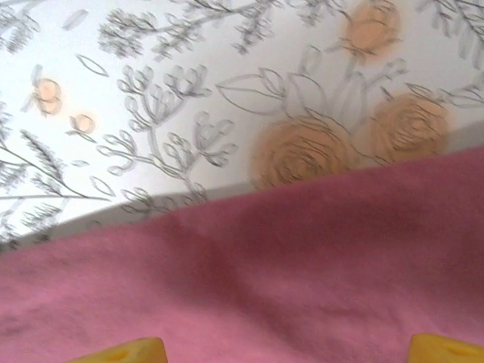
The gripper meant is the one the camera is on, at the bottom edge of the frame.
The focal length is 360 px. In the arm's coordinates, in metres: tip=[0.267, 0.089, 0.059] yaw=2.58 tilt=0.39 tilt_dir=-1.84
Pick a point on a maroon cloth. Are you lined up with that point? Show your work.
Maroon cloth: pixel (285, 296)
Where the gripper would land: (297, 308)
Offset right in the image ≈ -0.004 m
Offset up in the image ≈ 0.005 m
Image right, in the arm's axes = (cos(yaw), sin(yaw)) = (cos(2.58), sin(2.58)) = (-0.846, 0.533)
Image up, in the arm's axes = (-sin(yaw), cos(yaw)) = (-0.533, -0.846)
Move = offset right · image right + offset up · image up = -0.004 · (-0.846, 0.533) + 0.005 · (-0.533, -0.846) = (0.001, -0.006) m
Goal = tip + move = (0.267, 0.089) + (0.001, -0.006) = (0.268, 0.083) m
Distance to move = √(0.001² + (-0.006)²) = 0.006 m
Lined up (within 0.02 m)? 0.006 < 0.02, so yes
